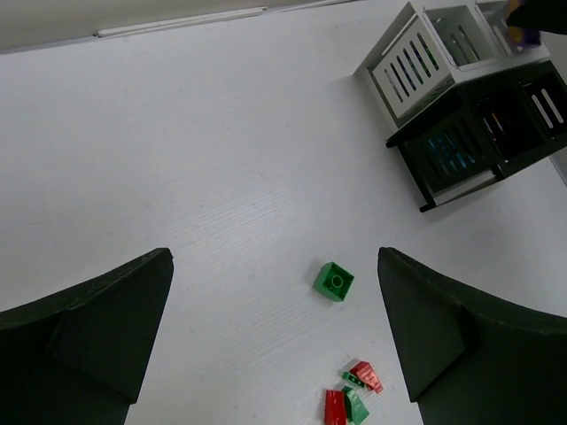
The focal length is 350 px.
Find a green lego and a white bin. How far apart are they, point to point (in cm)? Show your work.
Green lego: pixel (333, 281), depth ≈ 38.8 cm
White bin: pixel (439, 44), depth ≈ 37.1 cm
Offset across the image ≈ 28.1 cm
Depth offset = 38.8 − 37.1 = 1.7 cm
Total distance = √(offset across the image² + depth offset²) = √(28.1² + 1.7²) = 28.2 cm
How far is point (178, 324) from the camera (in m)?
0.333
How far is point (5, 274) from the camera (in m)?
0.299
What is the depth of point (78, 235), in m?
0.325
